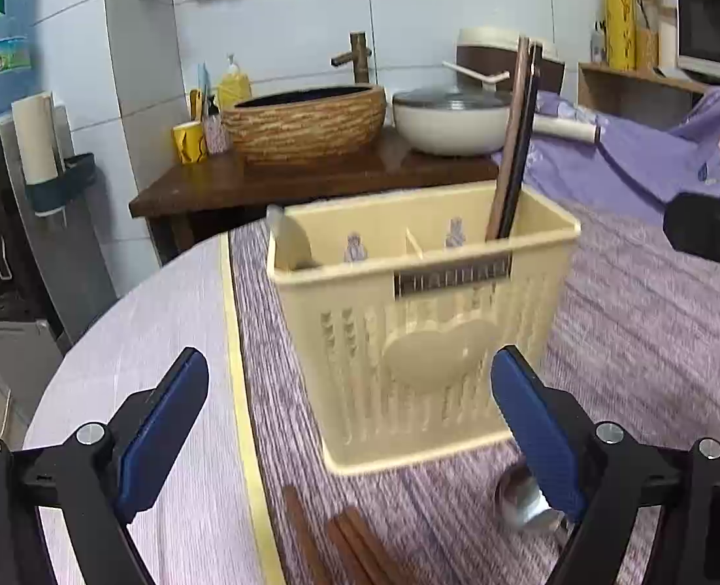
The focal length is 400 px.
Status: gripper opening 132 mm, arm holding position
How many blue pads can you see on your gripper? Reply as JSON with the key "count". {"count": 2}
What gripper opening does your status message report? 132 mm
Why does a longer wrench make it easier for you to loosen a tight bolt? A longer wrench gives more leverage, so the same force produces more torque.
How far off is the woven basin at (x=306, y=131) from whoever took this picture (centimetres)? 72.8 cm
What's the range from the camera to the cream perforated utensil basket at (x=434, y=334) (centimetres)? 17.8 cm
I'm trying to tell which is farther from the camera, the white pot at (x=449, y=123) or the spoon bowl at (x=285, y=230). the white pot
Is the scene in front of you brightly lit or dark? Brightly lit
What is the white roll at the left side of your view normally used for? Wiping and drying things
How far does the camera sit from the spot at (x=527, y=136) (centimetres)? 20.6 cm
